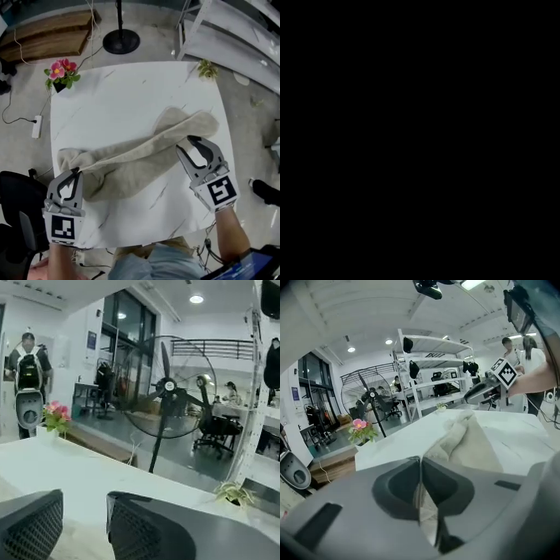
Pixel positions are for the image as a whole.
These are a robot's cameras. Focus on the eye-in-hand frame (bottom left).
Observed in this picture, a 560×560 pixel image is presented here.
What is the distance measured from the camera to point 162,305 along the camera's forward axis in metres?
5.618

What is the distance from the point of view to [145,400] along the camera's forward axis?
120.2 cm

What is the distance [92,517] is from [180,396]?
1.098 meters

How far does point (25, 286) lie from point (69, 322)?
1.227m

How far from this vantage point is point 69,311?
2558 mm

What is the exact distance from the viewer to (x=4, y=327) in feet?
5.469

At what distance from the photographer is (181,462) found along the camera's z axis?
1817 millimetres

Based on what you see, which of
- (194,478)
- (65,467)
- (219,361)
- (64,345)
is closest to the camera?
(65,467)

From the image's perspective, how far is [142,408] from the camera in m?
1.231

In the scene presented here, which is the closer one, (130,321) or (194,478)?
(194,478)

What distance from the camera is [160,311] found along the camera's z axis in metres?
5.903

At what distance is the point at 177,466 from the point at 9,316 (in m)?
3.603

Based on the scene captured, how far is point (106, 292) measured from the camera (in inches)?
80.83

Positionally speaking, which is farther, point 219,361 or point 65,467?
point 219,361

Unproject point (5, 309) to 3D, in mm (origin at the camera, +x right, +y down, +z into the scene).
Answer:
(-2206, -2090, 1582)

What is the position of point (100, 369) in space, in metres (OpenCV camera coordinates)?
(-0.996, -1.364, 3.845)

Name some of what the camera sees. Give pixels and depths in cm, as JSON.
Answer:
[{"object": "towel", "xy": [70, 553], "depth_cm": 14.8}]

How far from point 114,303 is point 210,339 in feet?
13.866
